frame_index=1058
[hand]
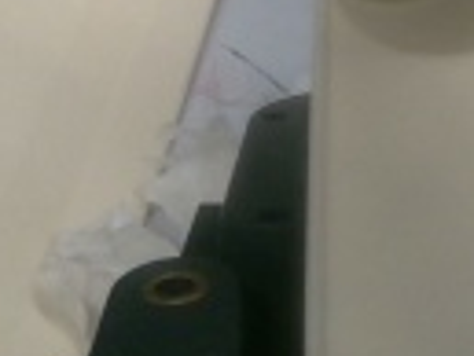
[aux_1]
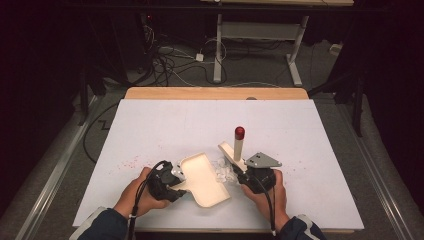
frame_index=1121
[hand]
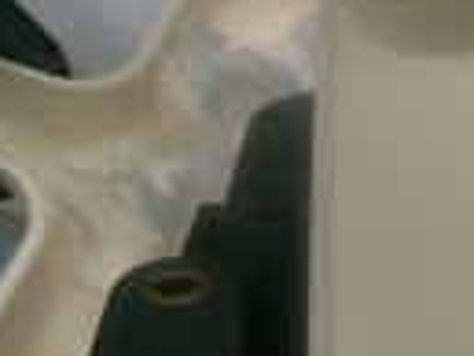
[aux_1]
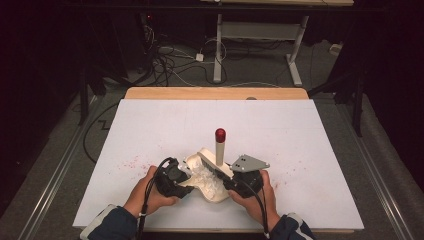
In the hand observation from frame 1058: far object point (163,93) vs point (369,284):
Point (163,93)
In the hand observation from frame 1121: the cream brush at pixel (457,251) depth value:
77 mm
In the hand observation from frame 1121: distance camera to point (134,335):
68 mm
